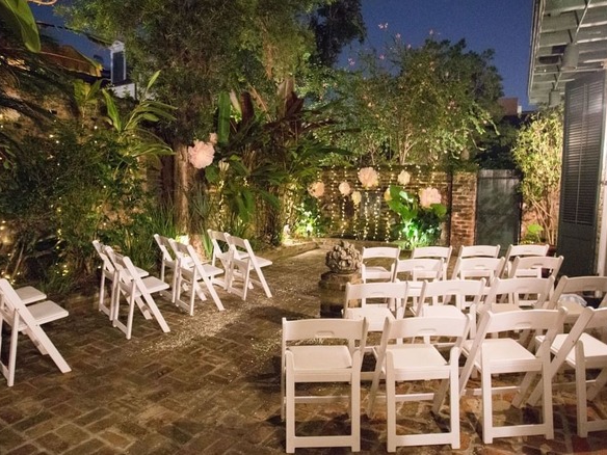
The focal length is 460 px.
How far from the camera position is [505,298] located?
5.64 m

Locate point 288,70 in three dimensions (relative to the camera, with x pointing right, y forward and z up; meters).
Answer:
(-0.30, 8.96, 3.08)

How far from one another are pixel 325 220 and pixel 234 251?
4632mm

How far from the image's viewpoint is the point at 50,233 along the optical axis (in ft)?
16.6

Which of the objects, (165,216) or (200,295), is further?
(165,216)

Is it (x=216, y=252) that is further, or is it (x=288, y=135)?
(x=288, y=135)

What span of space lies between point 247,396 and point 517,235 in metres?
8.08

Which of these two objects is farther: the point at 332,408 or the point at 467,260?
the point at 467,260

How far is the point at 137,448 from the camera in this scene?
2.55 meters

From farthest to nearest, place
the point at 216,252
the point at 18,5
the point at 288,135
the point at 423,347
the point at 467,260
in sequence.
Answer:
the point at 288,135 → the point at 216,252 → the point at 467,260 → the point at 423,347 → the point at 18,5

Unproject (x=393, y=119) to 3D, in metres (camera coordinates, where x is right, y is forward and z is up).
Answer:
(2.08, 10.78, 2.51)

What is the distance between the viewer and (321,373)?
252 centimetres

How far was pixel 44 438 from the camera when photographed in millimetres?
2604

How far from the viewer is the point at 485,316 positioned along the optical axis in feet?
8.57

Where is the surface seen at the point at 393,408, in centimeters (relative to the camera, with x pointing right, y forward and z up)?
(50, 257, -101)

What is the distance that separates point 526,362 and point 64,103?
19.1 ft

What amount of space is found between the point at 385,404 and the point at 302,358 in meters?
0.78

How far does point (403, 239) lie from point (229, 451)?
7.33 m

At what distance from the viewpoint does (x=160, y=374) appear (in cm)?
349

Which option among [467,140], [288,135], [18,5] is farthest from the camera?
[467,140]

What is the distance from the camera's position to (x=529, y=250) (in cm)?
537

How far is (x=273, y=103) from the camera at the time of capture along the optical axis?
9030 mm

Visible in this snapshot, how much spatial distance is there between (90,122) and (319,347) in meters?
4.80
